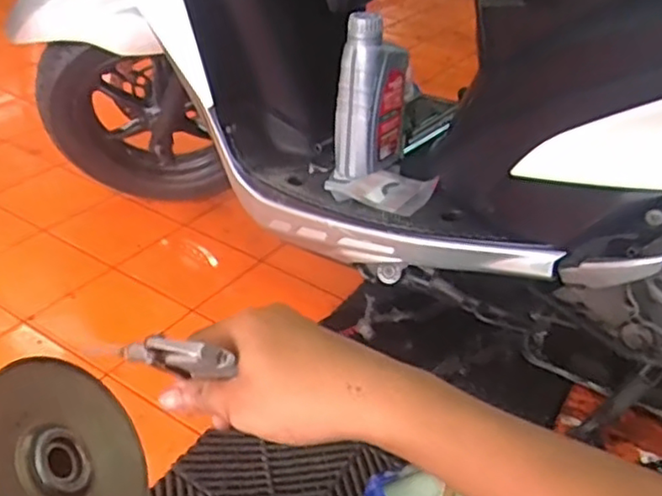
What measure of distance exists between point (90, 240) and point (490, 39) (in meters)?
0.88

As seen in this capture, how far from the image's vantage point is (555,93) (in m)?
0.78

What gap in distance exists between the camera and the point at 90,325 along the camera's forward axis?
1.09m

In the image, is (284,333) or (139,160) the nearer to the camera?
(284,333)

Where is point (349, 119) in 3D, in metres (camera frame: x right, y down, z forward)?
(0.024, -0.173, 0.901)

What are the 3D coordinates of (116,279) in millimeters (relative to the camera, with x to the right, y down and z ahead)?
(-385, 57, 1157)

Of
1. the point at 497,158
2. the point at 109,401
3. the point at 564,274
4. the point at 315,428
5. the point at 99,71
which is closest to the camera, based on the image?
the point at 315,428

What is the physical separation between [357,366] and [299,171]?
0.70 metres

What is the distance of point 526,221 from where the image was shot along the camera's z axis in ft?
2.60

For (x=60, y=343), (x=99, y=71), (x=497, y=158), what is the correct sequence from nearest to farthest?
(x=497, y=158) → (x=60, y=343) → (x=99, y=71)

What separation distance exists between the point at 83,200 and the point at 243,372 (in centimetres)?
114.1

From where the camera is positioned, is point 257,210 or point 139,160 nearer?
point 257,210

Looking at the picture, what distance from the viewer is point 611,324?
0.87 m

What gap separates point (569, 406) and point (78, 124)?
0.98 meters

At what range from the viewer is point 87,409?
0.43 metres

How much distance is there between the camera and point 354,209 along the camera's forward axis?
87.2cm

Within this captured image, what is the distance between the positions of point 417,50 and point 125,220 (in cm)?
129.6

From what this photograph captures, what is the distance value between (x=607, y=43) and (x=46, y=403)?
2.121 feet

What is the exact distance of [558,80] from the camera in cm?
77.2

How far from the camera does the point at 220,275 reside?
1.18m

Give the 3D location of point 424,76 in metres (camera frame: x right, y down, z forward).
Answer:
(0.290, -0.537, 2.111)

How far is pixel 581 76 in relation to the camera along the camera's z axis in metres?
0.77

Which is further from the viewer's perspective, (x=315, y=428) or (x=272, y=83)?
(x=272, y=83)
